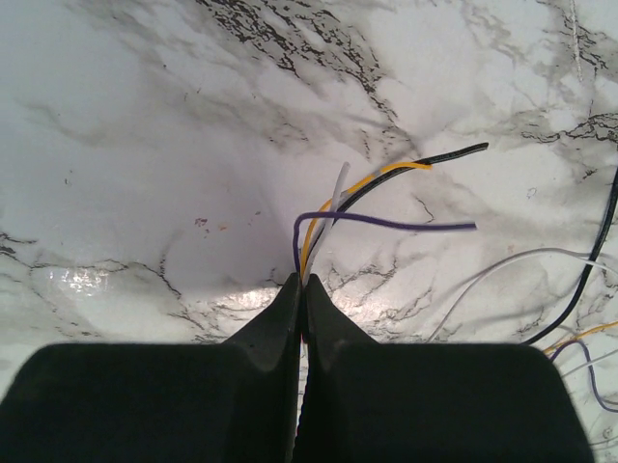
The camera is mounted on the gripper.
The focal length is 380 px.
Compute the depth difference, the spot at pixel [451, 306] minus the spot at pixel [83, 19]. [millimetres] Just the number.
78

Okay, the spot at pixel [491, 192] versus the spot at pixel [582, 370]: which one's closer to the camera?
spot at pixel [491, 192]

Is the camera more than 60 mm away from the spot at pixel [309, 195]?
yes

